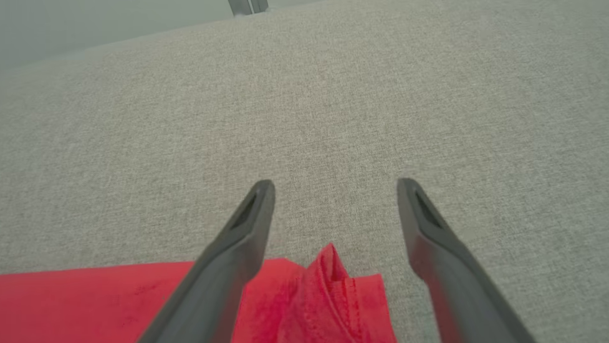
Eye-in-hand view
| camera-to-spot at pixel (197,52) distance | 11.8 inches |
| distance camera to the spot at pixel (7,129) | 10.6 inches |
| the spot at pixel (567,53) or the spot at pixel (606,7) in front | The spot at pixel (567,53) |
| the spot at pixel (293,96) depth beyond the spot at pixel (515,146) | 2.1 inches |
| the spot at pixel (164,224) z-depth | 7.2 inches |
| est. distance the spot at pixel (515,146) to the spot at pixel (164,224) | 8.4 inches |
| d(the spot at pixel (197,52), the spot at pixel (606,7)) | 15.3 inches |
